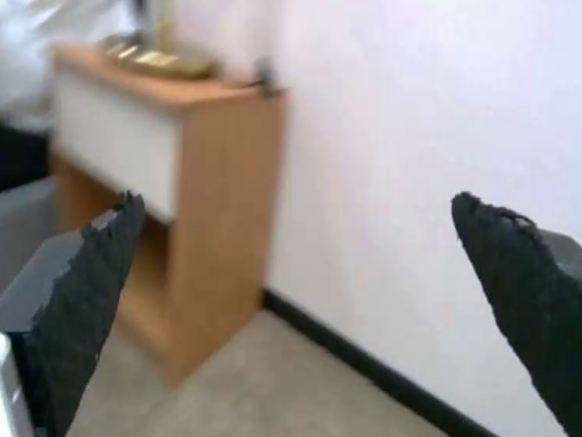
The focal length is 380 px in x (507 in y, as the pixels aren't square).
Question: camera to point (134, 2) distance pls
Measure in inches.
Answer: 40 in.

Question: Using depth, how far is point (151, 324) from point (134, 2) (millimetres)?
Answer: 670 mm.

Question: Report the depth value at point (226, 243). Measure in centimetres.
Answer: 79 cm.

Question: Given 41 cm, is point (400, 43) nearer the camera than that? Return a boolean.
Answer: False

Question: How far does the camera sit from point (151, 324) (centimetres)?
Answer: 78 cm.

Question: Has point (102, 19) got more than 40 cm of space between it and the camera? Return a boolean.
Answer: True

